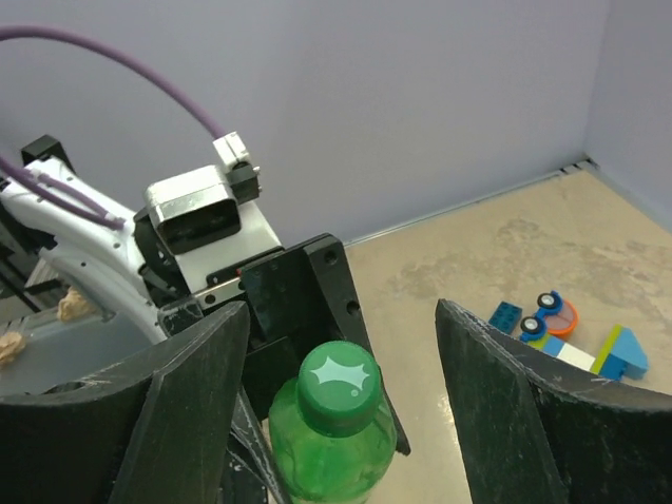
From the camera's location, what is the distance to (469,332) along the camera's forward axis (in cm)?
10.4

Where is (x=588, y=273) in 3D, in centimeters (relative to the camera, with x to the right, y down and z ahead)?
(39.5, 3.4, 63.6)

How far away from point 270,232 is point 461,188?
691 mm

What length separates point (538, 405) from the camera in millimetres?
63

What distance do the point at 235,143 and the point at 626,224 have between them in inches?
28.08

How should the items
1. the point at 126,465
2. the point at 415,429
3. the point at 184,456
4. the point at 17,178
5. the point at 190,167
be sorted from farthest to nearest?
the point at 190,167
the point at 415,429
the point at 17,178
the point at 184,456
the point at 126,465

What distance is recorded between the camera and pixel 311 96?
2.238 ft

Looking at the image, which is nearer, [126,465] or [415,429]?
[126,465]

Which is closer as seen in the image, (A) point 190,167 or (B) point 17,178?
(B) point 17,178

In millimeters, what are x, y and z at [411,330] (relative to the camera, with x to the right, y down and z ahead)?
(119, 123, 645)

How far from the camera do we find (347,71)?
0.667 metres

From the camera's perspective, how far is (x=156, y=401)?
0.266 feet

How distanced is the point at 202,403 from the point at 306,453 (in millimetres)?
78

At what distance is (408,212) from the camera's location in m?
0.874

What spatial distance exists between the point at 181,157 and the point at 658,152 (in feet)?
2.614

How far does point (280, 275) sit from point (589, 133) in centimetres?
84.1

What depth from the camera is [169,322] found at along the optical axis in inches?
8.38

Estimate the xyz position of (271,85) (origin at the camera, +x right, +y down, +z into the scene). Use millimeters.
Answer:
(-101, -262, 659)

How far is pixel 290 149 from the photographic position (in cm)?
73.2

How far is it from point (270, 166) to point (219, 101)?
13.8 centimetres

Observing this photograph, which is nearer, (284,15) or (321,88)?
(284,15)

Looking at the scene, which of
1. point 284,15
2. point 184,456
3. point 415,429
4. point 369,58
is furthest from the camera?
point 369,58

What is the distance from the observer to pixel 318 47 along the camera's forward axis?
0.636 meters
